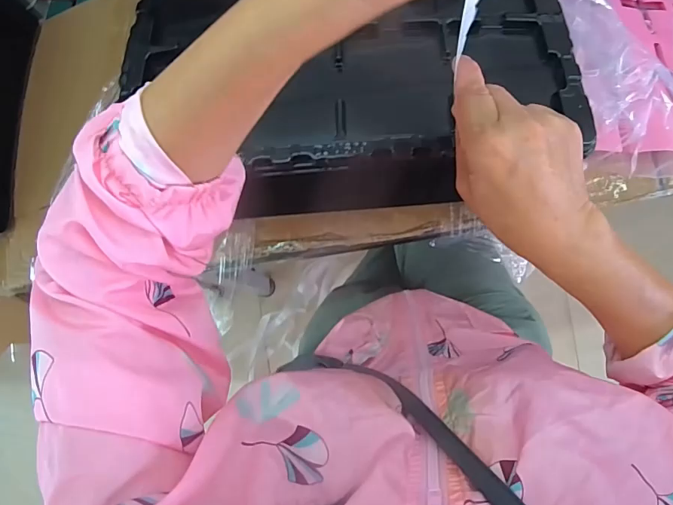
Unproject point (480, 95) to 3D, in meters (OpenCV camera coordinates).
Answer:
(0.074, -0.082, 0.222)

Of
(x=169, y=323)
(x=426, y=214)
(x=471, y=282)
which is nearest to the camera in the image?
(x=169, y=323)

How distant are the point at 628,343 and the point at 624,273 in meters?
0.066

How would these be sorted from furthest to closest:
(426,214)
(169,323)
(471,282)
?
(471,282) > (426,214) > (169,323)

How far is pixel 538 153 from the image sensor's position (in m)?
0.209

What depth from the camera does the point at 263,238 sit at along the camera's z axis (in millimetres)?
442

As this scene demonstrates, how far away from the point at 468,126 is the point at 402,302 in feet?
0.954

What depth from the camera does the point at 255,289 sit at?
118.2cm

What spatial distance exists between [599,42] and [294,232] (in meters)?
0.354

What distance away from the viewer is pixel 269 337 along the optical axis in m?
1.178

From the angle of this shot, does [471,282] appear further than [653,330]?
Yes

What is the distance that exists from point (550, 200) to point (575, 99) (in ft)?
0.436

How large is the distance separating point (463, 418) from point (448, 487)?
2.29 inches

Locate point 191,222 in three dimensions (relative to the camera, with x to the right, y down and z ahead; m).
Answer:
(-0.070, -0.014, 0.215)

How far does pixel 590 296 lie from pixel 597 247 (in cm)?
3.1

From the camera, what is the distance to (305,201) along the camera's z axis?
0.437 m

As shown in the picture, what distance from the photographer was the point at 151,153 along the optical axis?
17.8cm

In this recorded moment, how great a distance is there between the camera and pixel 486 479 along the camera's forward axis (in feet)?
0.702

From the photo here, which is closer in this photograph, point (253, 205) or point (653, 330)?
point (653, 330)

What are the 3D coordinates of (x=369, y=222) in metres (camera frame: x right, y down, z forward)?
(0.031, -0.028, 0.433)

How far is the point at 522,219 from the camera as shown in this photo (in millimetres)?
219

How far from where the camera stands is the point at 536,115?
0.214m

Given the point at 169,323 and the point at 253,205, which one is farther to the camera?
the point at 253,205
